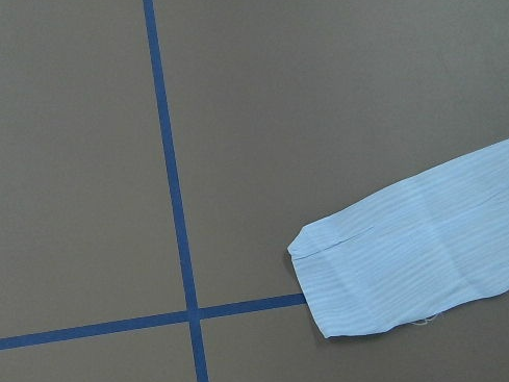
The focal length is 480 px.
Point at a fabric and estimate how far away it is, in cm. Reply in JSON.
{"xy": [439, 240], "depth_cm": 44.0}
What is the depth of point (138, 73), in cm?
48.4
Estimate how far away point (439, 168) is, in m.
0.453
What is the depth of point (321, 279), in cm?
43.6
